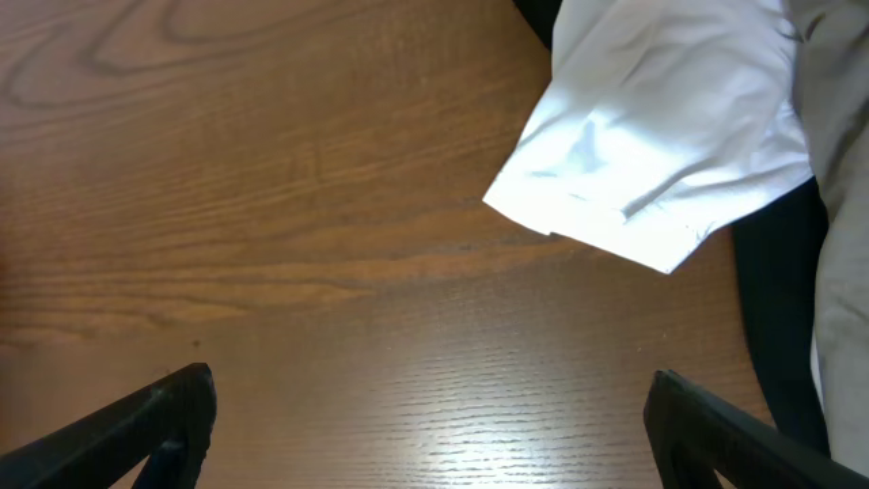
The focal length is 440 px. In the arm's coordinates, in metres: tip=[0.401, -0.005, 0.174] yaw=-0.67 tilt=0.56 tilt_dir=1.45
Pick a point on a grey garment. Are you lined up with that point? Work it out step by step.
Grey garment: at (831, 99)
Spot straight below the gripper: (524, 311)
Error right in the image: about 0.139 m
Error up in the image: about 0.104 m
Image right, in the arm's axes = (cos(yaw), sin(yaw)) = (cos(-0.67), sin(-0.67)) = (0.784, -0.621)
Image up, in the arm's axes = (-sin(yaw), cos(yaw)) = (0.621, 0.784)
Move = error right * image right + error up * image up = 0.139 * (0.784, -0.621) + 0.104 * (0.621, 0.784) = (0.174, -0.005) m
Target = tip + move = (0.401, -0.005) + (0.174, -0.005) = (0.575, -0.010) m
Length of the move = sqrt(0.174^2 + (-0.005)^2) = 0.174 m
Lined up (within 0.02 m)? 0.174 >= 0.02, so no
